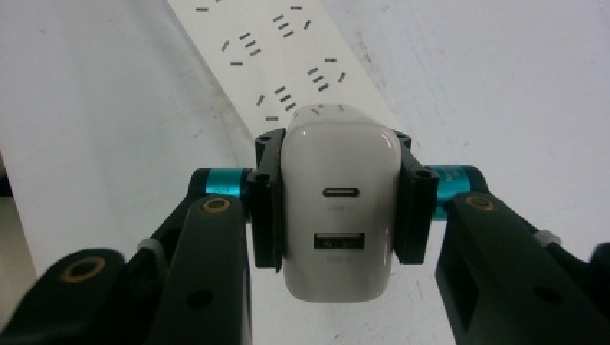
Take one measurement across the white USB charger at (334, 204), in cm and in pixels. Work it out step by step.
True size ≈ 3.2 cm
Opposite edges: (285, 204), (394, 204)
Apparent size = 394 - 285 = 109 px
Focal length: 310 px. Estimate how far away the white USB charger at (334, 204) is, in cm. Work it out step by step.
Depth = focal length × true size / apparent size = 310 × 3.2 / 109 = 9.1 cm
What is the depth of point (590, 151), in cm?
25.5
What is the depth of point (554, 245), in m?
0.070
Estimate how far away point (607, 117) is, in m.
0.261
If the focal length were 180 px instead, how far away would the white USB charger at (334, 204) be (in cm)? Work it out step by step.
Depth = focal length × true size / apparent size = 180 × 3.2 / 109 = 5.3 cm
